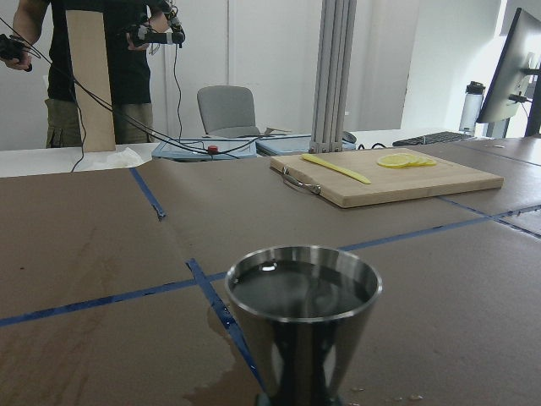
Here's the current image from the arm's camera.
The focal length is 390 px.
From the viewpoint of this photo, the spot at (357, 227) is 0.481 metres away.
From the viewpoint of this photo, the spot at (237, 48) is 2.623 metres away.
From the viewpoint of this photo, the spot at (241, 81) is 2.718 metres away.
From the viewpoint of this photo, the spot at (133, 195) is 0.555 metres away.
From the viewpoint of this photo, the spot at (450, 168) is 0.704 metres away.
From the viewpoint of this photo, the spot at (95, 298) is 0.323 metres away.
